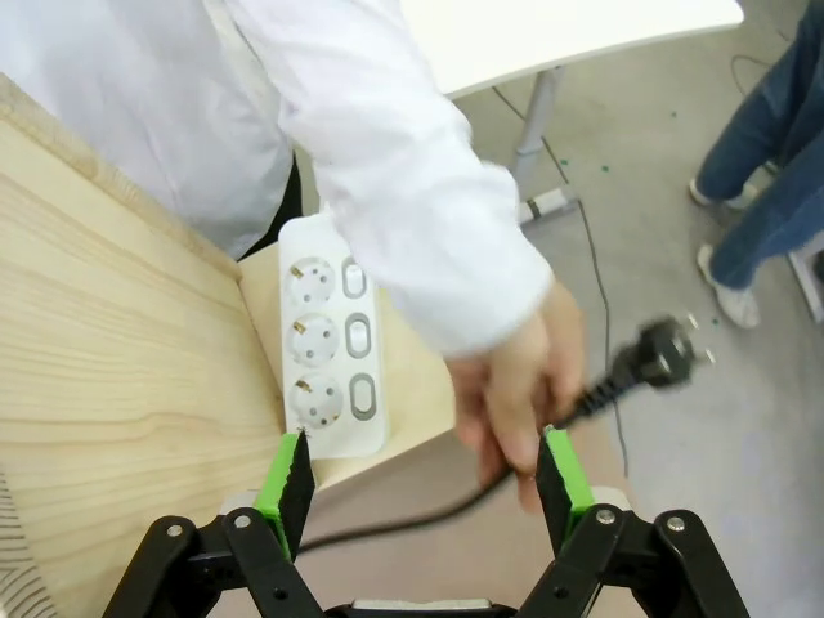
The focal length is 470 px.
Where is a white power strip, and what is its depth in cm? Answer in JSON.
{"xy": [332, 389], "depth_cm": 31.2}
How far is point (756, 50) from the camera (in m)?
1.53
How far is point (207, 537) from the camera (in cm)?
9.0
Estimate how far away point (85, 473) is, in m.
0.11
